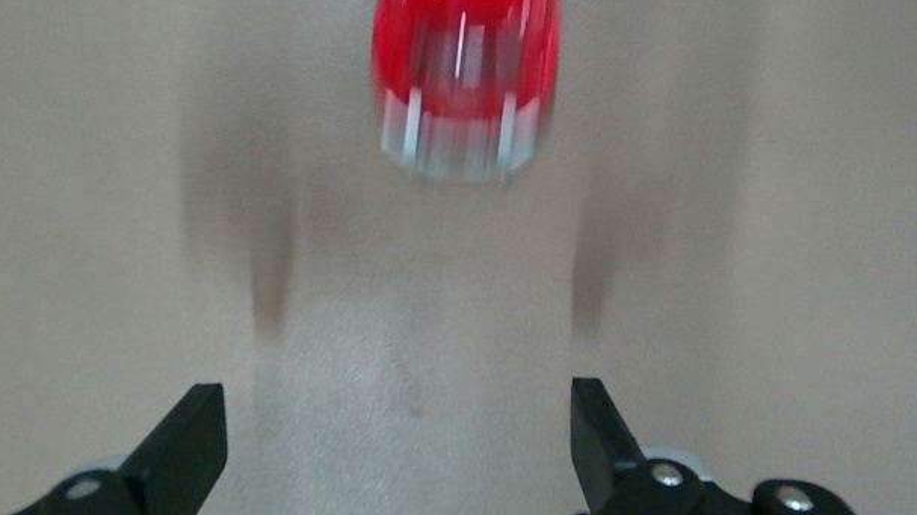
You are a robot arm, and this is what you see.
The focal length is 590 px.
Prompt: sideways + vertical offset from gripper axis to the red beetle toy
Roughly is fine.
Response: right 17 mm; up 97 mm

